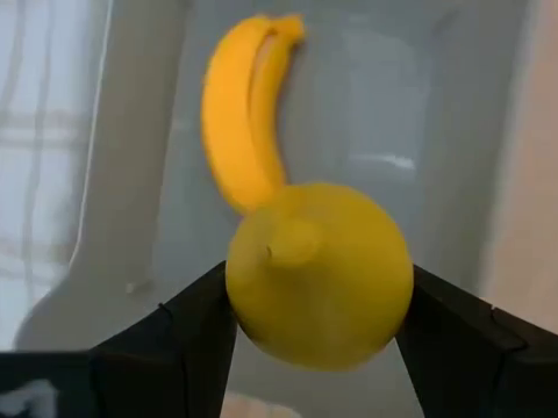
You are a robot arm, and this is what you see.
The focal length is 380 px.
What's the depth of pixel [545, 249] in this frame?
16.6 cm.
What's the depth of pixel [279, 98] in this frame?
18.0 cm.
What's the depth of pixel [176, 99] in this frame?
18.9 cm.
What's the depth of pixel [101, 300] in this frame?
17.2 cm.
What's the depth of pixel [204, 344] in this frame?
6.8 cm.
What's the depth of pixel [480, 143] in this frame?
16.9 cm.
